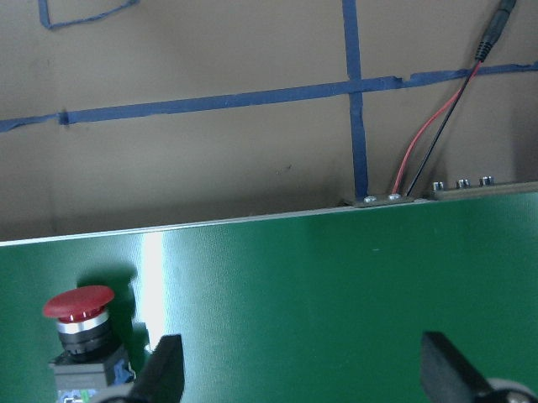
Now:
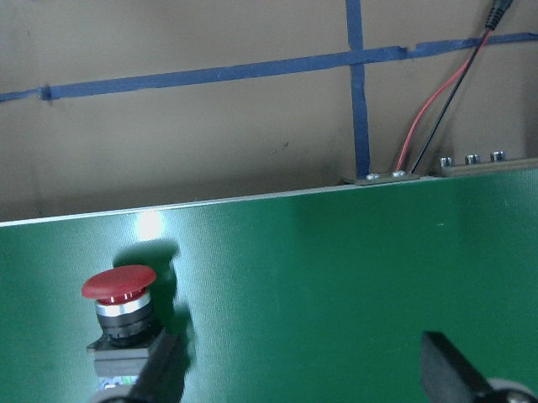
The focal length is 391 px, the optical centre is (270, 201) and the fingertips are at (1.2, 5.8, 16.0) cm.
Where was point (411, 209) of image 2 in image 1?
[406, 229]
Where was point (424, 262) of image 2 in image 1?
[420, 276]
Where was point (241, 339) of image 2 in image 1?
[239, 347]
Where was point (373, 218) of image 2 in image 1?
[371, 237]
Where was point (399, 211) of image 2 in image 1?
[395, 231]
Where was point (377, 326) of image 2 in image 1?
[377, 333]
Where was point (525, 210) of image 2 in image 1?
[513, 230]
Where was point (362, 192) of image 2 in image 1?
[360, 214]
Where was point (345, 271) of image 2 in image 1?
[346, 285]
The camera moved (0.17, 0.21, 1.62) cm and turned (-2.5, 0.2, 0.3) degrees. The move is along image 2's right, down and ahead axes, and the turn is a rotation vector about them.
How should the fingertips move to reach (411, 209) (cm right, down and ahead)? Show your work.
Match in image 1: (406, 229)
Lens distortion: small
Corrected for the turn = (406, 229) rotated by (2.5, -0.2, -0.3) degrees = (404, 211)
Parallax in x = 404 - 411 = -7 px, too small to triangulate
Depth by eye ≈ 21.8 cm
Right of the camera = (x - centre x) * depth / focal length = (411 - 270) * 21.8 / 391 = 7.9 cm
Down from the camera = (y - centre y) * depth / focal length = (209 - 201) * 21.8 / 391 = 0.4 cm
Offset = (right, down, depth) - fingertips = (7.9, 0.4, 21.8) - (1.2, 5.8, 16.0) = (6.7, -5.4, 5.8) cm
If I closed now, would that point be between the fingertips? no
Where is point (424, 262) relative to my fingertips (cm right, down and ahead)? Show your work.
Match in image 1: (420, 276)
Lens distortion: small
Corrected for the turn = (420, 276) rotated by (2.5, -0.2, -0.3) degrees = (418, 258)
Parallax in x = 418 - 424 = -6 px, too small to triangulate
Depth by eye ≈ 22.2 cm
Right of the camera = (x - centre x) * depth / focal length = (424 - 270) * 22.2 / 391 = 8.7 cm
Down from the camera = (y - centre y) * depth / focal length = (262 - 201) * 22.2 / 391 = 3.5 cm
Offset = (right, down, depth) - fingertips = (8.7, 3.5, 22.2) - (1.2, 5.8, 16.0) = (7.5, -2.3, 6.2) cm
If I closed now, would that point be between the fingertips? no
